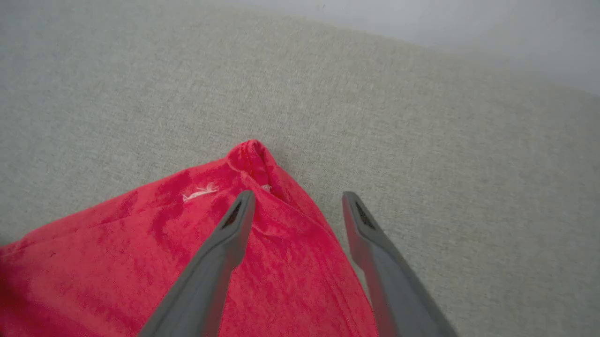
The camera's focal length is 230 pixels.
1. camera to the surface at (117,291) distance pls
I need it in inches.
~5.7 inches
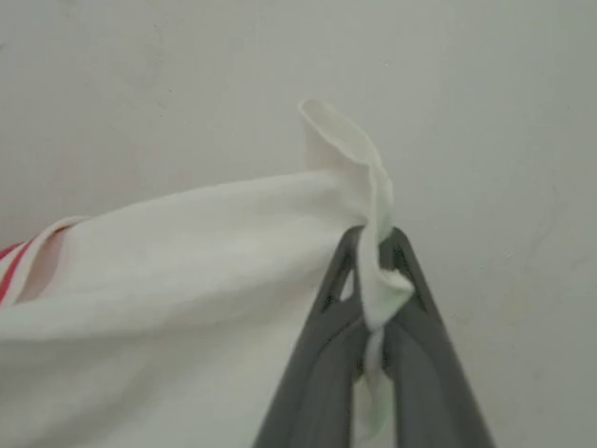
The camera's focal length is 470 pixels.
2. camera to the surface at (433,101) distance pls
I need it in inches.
~10.6 inches
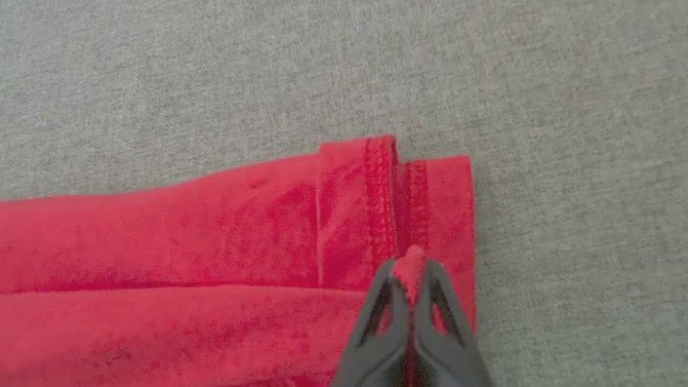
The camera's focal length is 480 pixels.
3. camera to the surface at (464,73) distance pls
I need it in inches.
~5.9 inches
